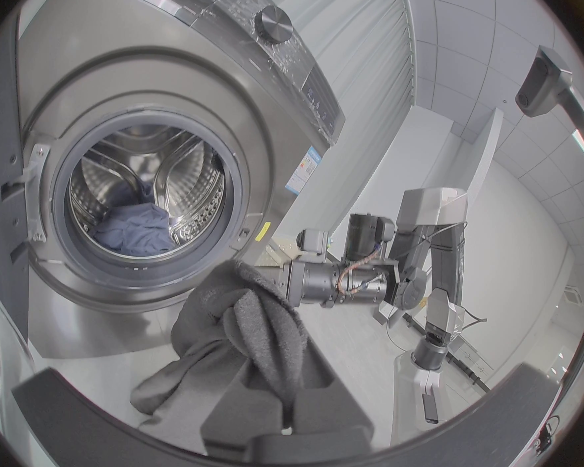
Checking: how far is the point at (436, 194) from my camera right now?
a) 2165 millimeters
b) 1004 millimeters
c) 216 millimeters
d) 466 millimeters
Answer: c) 216 millimeters
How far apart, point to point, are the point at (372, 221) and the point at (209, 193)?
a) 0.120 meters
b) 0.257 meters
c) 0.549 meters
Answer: c) 0.549 meters
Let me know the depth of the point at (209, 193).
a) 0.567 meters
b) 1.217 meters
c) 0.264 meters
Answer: a) 0.567 meters
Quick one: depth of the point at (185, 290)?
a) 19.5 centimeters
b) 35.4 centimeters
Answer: b) 35.4 centimeters
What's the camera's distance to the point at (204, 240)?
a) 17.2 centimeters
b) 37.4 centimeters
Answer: b) 37.4 centimeters
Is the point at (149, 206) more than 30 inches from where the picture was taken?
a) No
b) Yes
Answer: a) No
